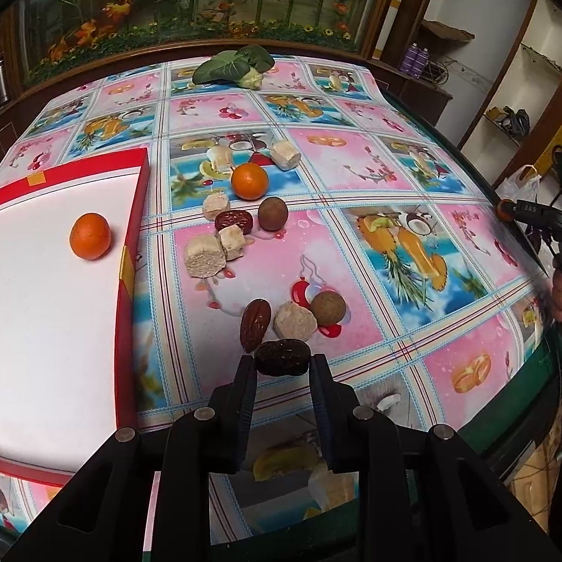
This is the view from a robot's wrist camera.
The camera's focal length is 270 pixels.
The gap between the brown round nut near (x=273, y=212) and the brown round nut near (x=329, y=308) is 6.2cm.
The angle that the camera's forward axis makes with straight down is 33°.
